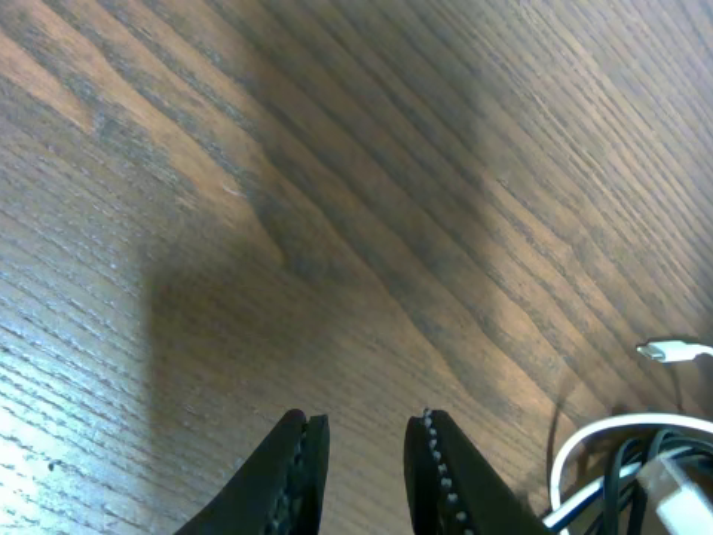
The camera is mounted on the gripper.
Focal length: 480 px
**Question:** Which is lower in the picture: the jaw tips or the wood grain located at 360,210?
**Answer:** The jaw tips

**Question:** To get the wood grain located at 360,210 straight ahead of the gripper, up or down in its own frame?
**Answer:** up

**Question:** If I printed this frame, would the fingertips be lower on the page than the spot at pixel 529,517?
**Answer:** Nope

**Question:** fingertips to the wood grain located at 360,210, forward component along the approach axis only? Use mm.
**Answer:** 76

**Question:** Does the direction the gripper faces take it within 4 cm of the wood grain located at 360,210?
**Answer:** Yep

